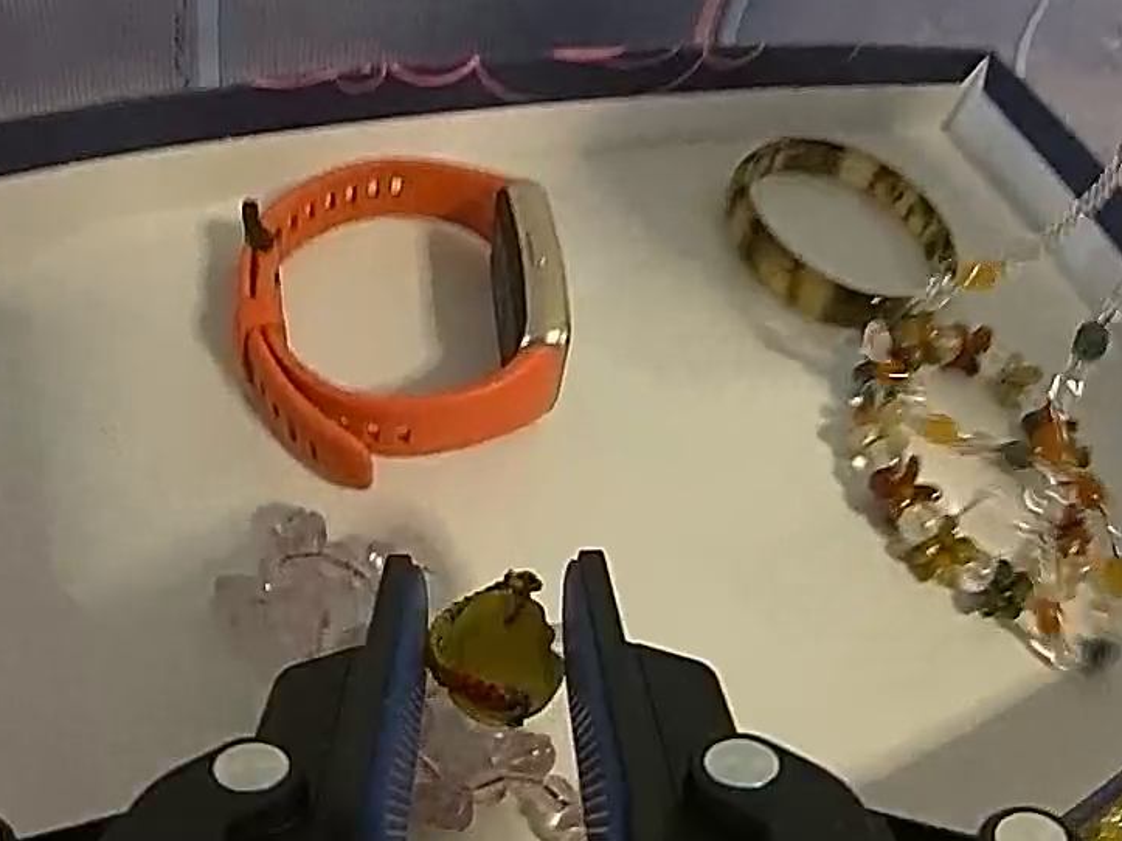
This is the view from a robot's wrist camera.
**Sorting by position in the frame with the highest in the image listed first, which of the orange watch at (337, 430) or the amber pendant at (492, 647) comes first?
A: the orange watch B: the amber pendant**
A

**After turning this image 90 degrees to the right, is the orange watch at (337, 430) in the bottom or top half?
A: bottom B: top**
B

